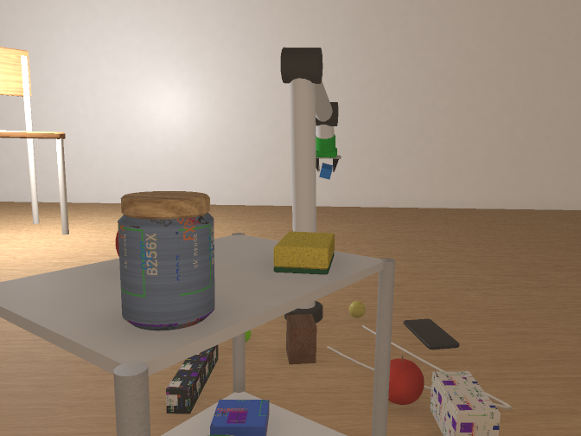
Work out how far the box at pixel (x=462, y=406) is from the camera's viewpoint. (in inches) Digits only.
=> 25.6
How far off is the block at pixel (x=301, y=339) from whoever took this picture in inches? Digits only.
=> 36.3
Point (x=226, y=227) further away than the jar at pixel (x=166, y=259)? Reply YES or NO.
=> YES
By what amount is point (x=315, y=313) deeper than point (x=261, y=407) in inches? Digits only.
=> 16.4
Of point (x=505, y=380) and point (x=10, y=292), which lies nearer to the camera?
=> point (x=10, y=292)
